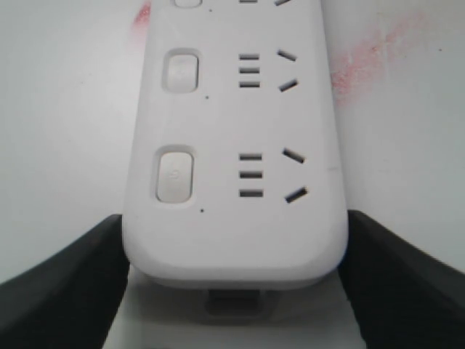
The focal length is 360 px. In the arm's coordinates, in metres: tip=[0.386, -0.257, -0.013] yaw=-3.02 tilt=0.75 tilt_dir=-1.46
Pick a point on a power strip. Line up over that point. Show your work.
Power strip: at (235, 205)
Where the gripper would land: (235, 259)
Gap right in the image ≈ -0.001 m
Gap up in the image ≈ 0.011 m
Image right, in the arm's axes = (cos(yaw), sin(yaw)) = (cos(-3.02), sin(-3.02)) = (-0.993, -0.121)
Image up, in the arm's axes = (-sin(yaw), cos(yaw)) = (0.121, -0.993)
Move = gap right × image right + gap up × image up = -0.001 × (-0.993, -0.121) + 0.011 × (0.121, -0.993) = (0.002, -0.011) m
New position = tip + move = (0.386, -0.257) + (0.002, -0.011) = (0.388, -0.268) m
Length of the move = √(0.002² + (-0.011)²) = 0.011 m
Lined up before the move (within 0.02 m)? 0.011 < 0.02, so yes
